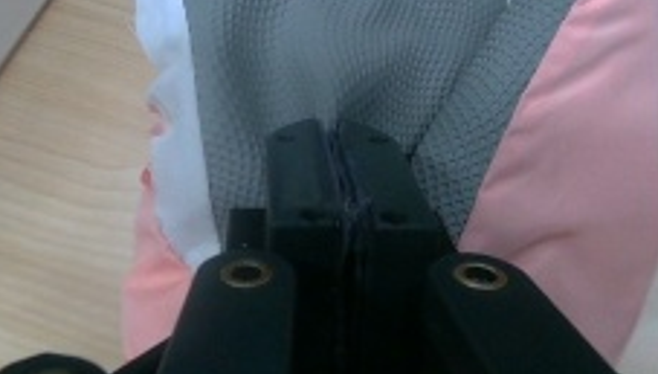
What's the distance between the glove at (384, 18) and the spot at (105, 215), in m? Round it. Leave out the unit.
0.16
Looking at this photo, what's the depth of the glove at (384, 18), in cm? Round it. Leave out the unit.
14
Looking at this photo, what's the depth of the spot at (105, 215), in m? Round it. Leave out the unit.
0.25
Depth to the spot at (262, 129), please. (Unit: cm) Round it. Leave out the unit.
12
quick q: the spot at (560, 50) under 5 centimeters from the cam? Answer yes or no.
no
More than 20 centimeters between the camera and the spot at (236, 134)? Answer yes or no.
no
